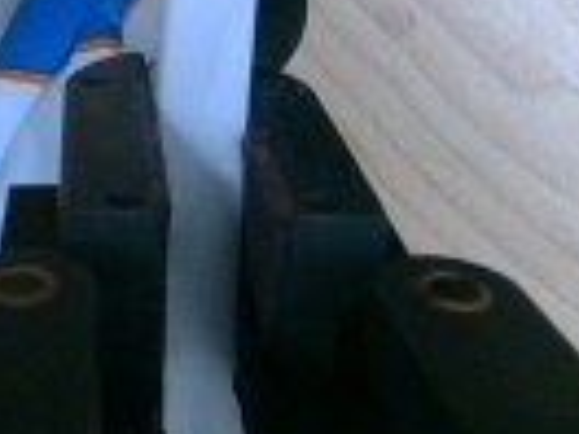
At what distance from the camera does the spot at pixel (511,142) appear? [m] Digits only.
0.275
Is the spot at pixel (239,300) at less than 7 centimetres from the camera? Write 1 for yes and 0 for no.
0
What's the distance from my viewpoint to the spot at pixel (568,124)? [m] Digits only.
0.276
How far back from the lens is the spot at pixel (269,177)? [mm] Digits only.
85
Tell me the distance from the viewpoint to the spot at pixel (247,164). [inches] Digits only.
3.6
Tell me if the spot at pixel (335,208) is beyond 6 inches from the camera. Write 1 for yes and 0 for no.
0
